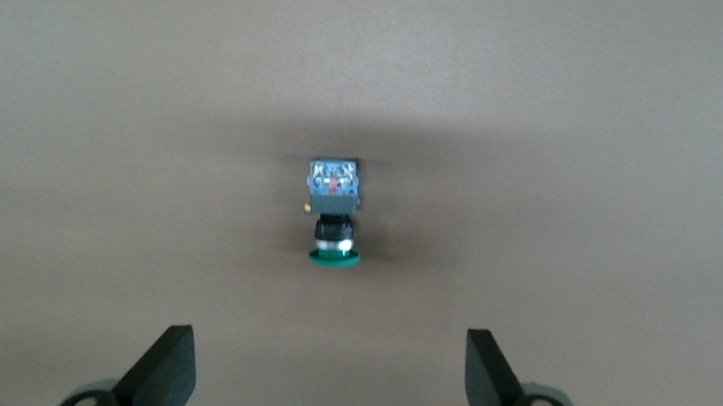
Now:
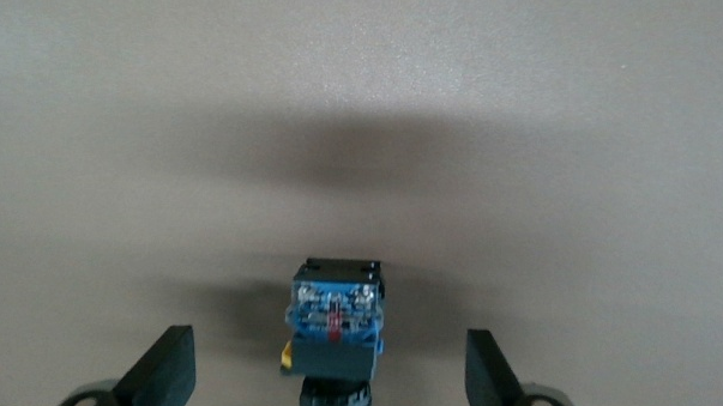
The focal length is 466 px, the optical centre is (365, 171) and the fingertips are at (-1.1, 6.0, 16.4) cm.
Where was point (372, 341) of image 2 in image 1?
[352, 193]
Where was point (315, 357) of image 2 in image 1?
[323, 203]
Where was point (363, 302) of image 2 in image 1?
[348, 172]
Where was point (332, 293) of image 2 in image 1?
[331, 167]
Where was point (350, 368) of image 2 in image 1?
[342, 208]
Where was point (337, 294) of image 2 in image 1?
[334, 167]
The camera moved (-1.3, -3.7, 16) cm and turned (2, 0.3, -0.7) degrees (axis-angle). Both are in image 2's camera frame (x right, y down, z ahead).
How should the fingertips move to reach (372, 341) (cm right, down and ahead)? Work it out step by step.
In image 1: (352, 193)
Lens distortion: small
Corrected for the turn = (352, 193) rotated by (-2, -0.3, 0.7) degrees = (349, 209)
Parallax in y = 209 - 341 = -132 px
Pixels from centre = 209 - 171 = 38 px
Depth = (focal length · move down - pixels from centre · move ahead) / parallax = (466 · (-3.7) - 38 · 16) / (-132) = (-1724.2 - 608) / (-132) = -2332.2 / (-132) = 17.7 cm
Right of the camera = (x - centre x) · depth / focal length = (372 - 365) · 17.7 / 466 = 0.3 cm
Down from the camera = (y - centre y) · depth / focal length = (341 - 171) · 17.7 / 466 = 6.5 cm
Offset = (right, down, depth) - fingertips = (0.3, 6.5, 17.7) - (-1.1, 6.0, 16.4) = (1.4, 0.5, 1.3) cm
Between the fingers? maybe
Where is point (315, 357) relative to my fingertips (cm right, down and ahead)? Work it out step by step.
In image 1: (323, 203)
Lens distortion: small
Corrected for the turn = (323, 203) rotated by (-2, -0.3, 0.7) degrees = (320, 219)
Parallax in y = 219 - 357 = -138 px
Pixels from centre = 219 - 171 = 48 px
Depth = (focal length · move down - pixels from centre · move ahead) / parallax = (466 · (-3.7) - 48 · 16) / (-138) = (-1724.2 - 768) / (-138) = -2492.2 / (-138) = 18.1 cm
Right of the camera = (x - centre x) · depth / focal length = (315 - 365) · 18.1 / 466 = -1.9 cm
Down from the camera = (y - centre y) · depth / focal length = (357 - 171) · 18.1 / 466 = 7.2 cm
Offset = (right, down, depth) - fingertips = (-1.9, 7.2, 18.1) - (-1.1, 6.0, 16.4) = (-0.8, 1.2, 1.7) cm
Between the fingers? maybe
